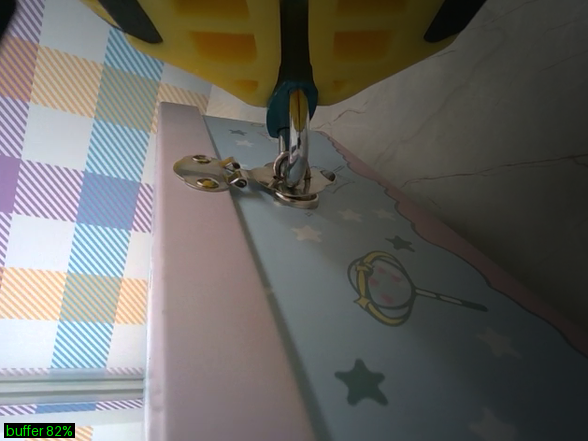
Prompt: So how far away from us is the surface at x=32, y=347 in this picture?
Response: The distance between the lens and the surface at x=32, y=347 is 0.630 m.

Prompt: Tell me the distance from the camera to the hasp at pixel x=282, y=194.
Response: The photo places the hasp at pixel x=282, y=194 at a depth of 0.088 m.

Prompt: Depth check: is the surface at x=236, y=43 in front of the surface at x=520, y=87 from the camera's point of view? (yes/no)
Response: Yes

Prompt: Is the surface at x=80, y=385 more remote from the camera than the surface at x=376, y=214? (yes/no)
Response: Yes

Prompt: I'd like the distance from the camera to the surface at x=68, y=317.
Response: The camera is separated from the surface at x=68, y=317 by 0.644 m.

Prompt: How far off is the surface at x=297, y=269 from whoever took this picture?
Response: From where the picture was taken, the surface at x=297, y=269 is about 0.068 m away.

